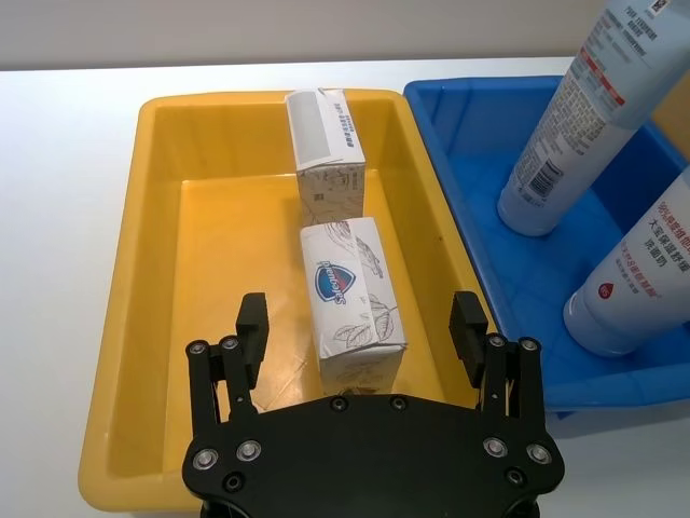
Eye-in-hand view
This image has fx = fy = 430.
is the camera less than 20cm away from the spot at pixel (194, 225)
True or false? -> false
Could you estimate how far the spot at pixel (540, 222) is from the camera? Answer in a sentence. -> It's 32.3cm away.
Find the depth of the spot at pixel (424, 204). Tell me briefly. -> Estimated at 26.9cm.
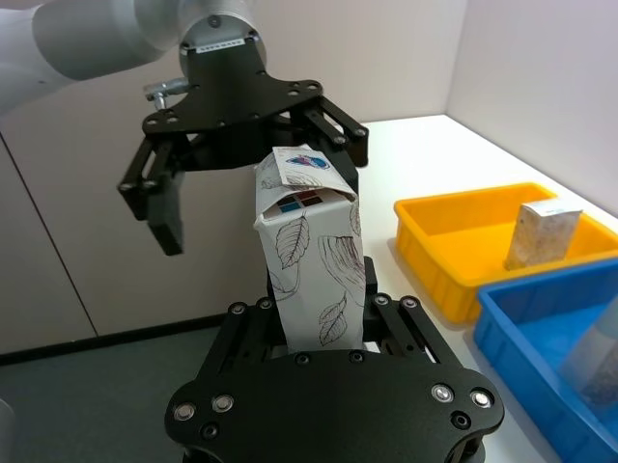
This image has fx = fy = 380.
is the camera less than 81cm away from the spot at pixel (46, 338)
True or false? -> false
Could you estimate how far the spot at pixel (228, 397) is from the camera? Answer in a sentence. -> It's 11.0cm away.
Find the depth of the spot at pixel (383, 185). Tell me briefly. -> Estimated at 73.8cm.
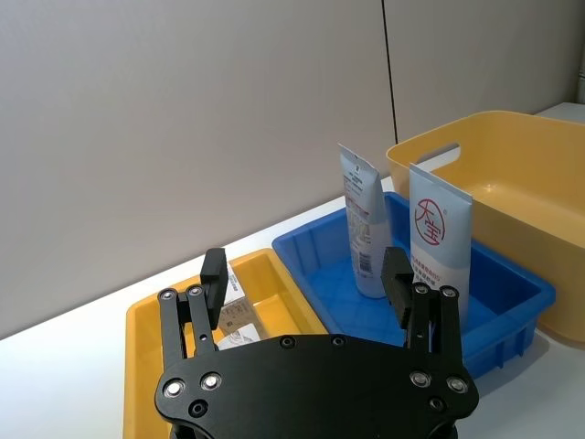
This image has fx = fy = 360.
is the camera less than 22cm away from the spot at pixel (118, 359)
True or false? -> false
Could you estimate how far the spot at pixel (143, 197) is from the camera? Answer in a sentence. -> It's 49.7cm away.
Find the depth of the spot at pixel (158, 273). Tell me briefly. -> Estimated at 55.6cm.
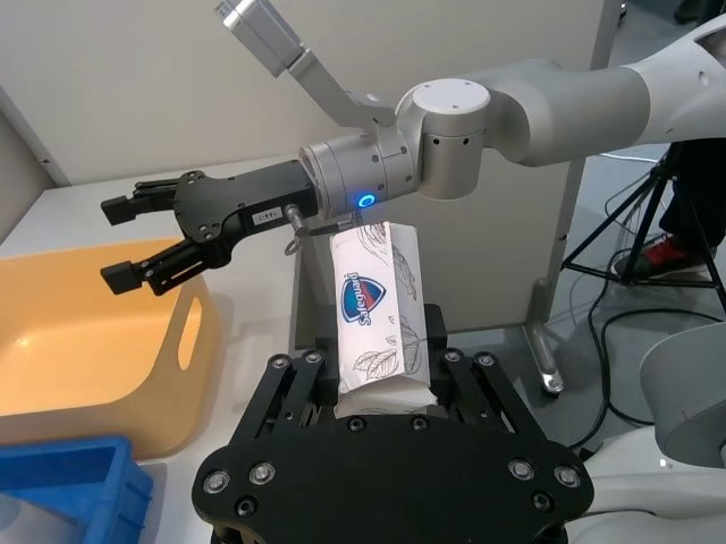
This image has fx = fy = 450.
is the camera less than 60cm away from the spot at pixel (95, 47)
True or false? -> false
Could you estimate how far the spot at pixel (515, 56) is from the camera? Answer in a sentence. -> It's 80.1cm away.
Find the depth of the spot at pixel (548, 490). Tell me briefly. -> Estimated at 10.5cm.
